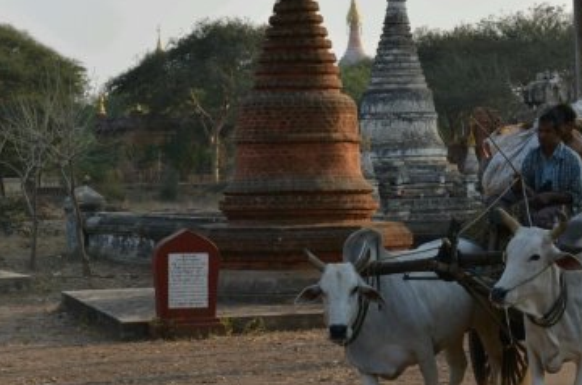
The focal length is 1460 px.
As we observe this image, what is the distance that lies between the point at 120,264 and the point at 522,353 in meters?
20.3

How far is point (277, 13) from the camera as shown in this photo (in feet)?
61.7

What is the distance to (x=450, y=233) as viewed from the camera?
8.59 meters

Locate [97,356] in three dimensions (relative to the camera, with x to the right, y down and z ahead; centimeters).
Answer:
(-187, 158, 1424)

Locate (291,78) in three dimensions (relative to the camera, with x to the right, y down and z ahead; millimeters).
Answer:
(10, -1443, 18511)

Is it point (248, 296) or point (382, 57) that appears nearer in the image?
point (248, 296)

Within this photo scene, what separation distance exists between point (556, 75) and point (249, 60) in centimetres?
4190

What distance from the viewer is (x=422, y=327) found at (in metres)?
8.83

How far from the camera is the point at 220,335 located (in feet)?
50.5

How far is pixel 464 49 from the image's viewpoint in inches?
2341

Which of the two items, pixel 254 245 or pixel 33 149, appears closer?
pixel 254 245

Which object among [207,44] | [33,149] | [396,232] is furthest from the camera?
[207,44]

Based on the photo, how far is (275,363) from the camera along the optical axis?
1326 cm

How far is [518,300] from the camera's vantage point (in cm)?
782

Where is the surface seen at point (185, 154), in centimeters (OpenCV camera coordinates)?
(-413, -148, 5717)

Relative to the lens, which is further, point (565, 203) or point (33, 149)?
point (33, 149)

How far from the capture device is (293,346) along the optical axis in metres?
14.4

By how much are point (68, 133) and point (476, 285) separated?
25.8 meters

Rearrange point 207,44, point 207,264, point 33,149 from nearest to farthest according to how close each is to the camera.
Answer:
point 207,264
point 33,149
point 207,44

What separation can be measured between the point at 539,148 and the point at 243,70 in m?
46.8

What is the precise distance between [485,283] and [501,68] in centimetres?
4951

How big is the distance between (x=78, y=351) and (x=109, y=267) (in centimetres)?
1431

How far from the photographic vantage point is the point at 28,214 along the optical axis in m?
39.0
